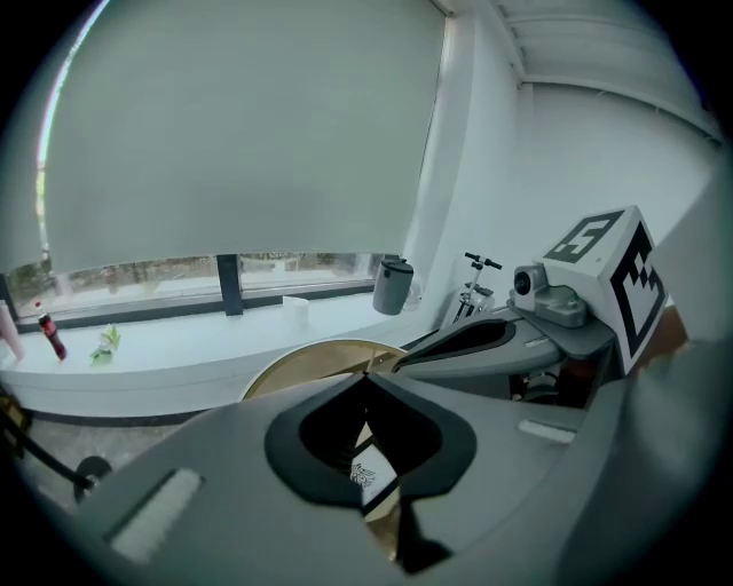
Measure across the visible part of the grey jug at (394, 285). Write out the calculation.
Actual size: about 19.5 cm
Edge pixels: (376, 281), (409, 289)
Apparent size = sqrt((409 - 376)^2 + (289 - 281)^2) = 34 px
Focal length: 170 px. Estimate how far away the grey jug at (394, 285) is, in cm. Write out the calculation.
Depth = focal length * actual size / apparent size = 170 * 19.5 / 34 = 97.5 cm
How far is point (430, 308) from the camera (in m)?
1.232
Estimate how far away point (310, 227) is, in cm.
70.8
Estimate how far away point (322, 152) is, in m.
0.586
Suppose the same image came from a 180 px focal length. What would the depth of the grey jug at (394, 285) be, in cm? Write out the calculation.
Depth = focal length * actual size / apparent size = 180 * 19.5 / 34 = 103.2 cm
